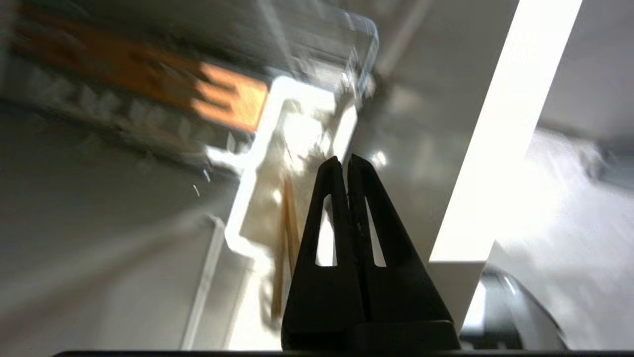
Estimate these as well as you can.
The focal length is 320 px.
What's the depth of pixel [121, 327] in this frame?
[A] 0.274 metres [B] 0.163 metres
A
